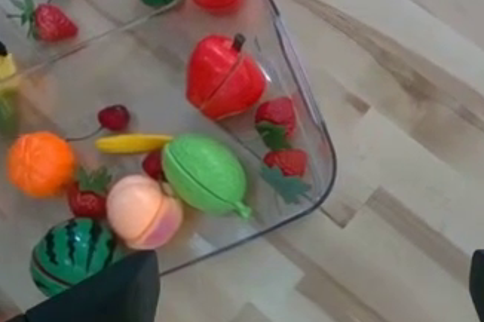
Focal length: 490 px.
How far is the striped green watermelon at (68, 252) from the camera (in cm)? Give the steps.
Actual size ≈ 6.0 cm
Edges: (31, 273), (111, 230)
Apparent size = √((111 - 31)² + (273 - 230)²) = 91 px
Distance from the camera = focal length · actual size / apparent size = 490 · 6.0 / 91 = 32.3 cm
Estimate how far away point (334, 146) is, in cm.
37.7
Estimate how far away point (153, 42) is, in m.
0.410
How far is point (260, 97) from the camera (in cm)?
36.2
